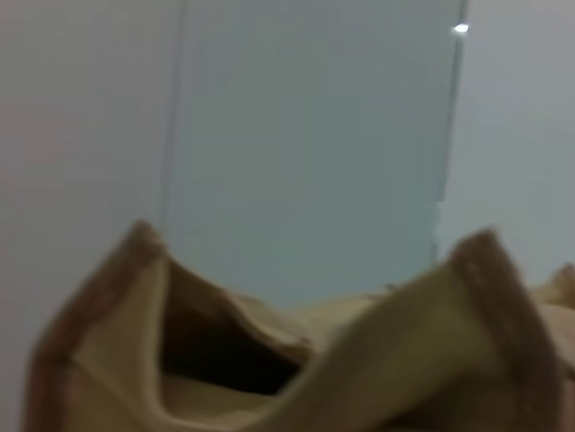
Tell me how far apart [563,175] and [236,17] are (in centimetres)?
41.1

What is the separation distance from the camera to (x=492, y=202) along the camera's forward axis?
2.786 ft

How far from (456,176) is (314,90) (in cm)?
25.1

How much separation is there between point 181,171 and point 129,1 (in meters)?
0.118

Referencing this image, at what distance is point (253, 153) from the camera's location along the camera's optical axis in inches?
24.47

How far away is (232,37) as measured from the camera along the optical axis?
0.590 m

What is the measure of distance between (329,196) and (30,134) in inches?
11.64

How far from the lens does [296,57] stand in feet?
2.119

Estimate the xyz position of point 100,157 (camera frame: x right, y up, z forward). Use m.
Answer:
(-0.119, 0.037, 0.514)

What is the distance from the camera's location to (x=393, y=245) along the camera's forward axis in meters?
0.797

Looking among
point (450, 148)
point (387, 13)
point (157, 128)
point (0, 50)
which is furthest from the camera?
point (450, 148)

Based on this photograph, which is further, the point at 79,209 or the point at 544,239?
the point at 544,239

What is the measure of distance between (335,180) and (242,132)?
12.8 centimetres

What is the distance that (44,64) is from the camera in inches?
18.85

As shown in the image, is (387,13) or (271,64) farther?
(387,13)

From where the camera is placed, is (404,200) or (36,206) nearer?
(36,206)

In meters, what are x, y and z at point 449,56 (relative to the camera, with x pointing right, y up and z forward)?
(0.163, 0.161, 0.828)

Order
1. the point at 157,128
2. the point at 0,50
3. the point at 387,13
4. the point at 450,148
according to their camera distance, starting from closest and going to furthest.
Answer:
the point at 0,50
the point at 157,128
the point at 387,13
the point at 450,148

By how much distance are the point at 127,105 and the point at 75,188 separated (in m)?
0.066

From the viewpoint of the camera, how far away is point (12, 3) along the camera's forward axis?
462 mm

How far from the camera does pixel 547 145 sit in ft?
2.736

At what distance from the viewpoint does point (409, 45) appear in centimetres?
76.7

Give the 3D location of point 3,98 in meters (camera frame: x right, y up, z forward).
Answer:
(-0.162, 0.067, 0.461)
